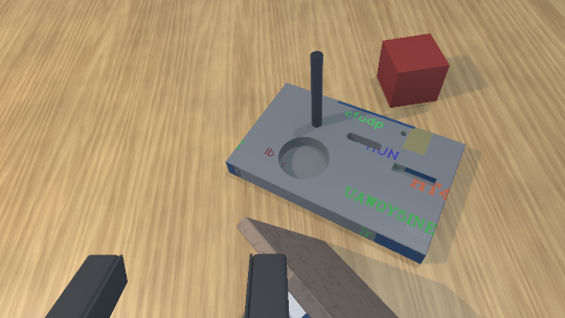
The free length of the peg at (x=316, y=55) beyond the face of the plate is 0.062 m.
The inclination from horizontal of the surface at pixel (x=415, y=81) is 90 deg.
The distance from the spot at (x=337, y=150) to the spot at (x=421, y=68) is 0.081 m.
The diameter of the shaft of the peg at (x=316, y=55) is 0.007 m.
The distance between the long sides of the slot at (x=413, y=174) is 0.006 m.
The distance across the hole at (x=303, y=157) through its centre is 0.034 m.
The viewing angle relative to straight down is 35 deg.
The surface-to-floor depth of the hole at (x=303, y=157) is 0.010 m.
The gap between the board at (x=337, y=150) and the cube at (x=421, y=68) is 0.021 m.
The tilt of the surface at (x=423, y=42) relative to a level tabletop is 0 deg.
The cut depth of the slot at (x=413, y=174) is 0.005 m.
